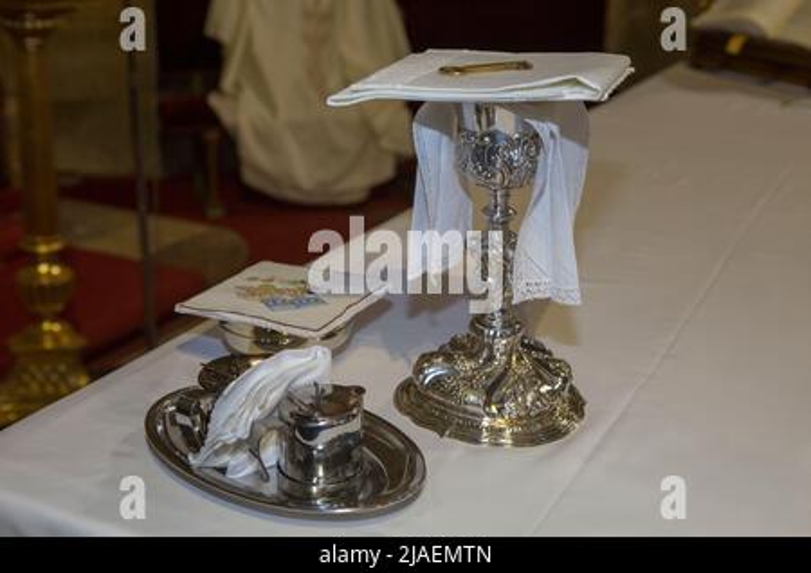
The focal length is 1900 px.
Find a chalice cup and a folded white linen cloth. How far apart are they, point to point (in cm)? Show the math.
Chalice cup: at (496, 341), depth ~ 147.1 cm
Folded white linen cloth: at (498, 83), depth ~ 138.3 cm
Gap in the image plane ~ 19.0 cm
Depth gap = 147.1 - 138.3 = 8.8 cm
Straight-line distance = sqrt(gap in the image plane**2 + depth gap**2) = sqrt(19.0**2 + 8.8**2) = 20.9 cm
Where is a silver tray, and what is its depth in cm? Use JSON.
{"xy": [368, 496], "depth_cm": 133.1}
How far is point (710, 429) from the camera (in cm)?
146.1
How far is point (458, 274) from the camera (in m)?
1.801
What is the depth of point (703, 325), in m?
1.686
